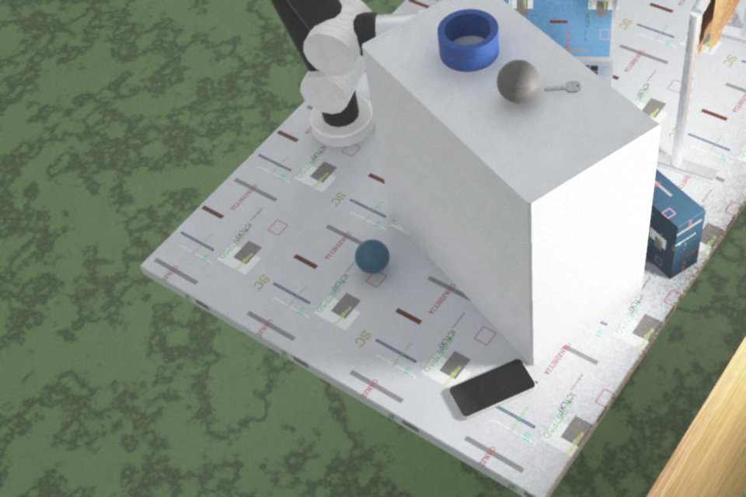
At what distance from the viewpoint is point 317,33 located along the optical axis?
6.619 ft

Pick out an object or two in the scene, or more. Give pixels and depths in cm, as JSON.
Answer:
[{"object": "ball", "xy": [518, 81], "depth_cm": 170.1}]

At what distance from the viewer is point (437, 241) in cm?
205.8

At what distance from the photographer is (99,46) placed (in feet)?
12.329

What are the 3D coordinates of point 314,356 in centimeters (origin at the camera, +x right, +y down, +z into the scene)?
(-10.7, 19.6, 203.4)

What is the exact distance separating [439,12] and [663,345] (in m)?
1.241

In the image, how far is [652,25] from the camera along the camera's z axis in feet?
8.103

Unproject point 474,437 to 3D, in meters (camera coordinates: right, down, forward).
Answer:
(0.172, 0.321, 1.892)

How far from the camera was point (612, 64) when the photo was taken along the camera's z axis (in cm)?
239.1

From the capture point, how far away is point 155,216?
10.663 ft

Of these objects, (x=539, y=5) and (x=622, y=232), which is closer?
(x=622, y=232)

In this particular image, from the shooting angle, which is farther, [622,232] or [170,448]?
[170,448]

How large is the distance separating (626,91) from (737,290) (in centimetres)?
77.3

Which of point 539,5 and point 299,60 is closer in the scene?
point 539,5

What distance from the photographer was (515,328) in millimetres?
1937

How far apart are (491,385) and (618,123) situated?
52.0cm

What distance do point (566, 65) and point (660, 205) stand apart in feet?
1.109

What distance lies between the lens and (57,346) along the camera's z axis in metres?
2.999
